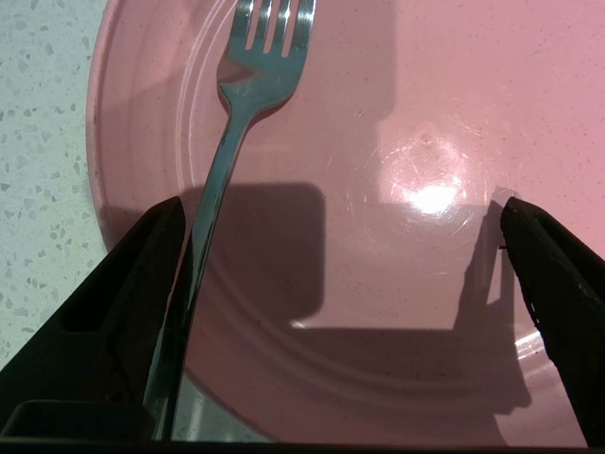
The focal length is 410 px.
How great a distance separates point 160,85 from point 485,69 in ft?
0.319

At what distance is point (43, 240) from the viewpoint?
0.137 meters

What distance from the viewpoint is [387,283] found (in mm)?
125

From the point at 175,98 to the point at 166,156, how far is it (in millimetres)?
18

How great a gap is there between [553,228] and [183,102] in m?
0.108

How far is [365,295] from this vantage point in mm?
125

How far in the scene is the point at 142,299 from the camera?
0.278 ft

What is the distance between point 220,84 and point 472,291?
99mm

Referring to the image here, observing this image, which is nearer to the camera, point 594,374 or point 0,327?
point 594,374

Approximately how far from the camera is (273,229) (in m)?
0.127

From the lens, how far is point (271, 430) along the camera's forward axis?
0.107 metres

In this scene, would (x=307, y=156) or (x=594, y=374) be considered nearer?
(x=594, y=374)

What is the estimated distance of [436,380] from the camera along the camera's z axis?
0.121 m

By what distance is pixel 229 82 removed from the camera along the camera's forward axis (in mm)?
124

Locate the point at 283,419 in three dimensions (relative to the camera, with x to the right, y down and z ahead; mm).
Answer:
(-5, 53, 111)

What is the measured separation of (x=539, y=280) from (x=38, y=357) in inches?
4.09

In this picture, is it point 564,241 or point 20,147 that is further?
point 20,147

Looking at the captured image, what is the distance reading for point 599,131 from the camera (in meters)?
0.119

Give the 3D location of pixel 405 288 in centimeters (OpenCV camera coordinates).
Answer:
(3.1, 1.9, 12.5)

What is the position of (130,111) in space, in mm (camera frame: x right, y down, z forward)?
(-49, -33, 116)

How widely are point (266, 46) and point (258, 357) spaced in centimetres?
9.3
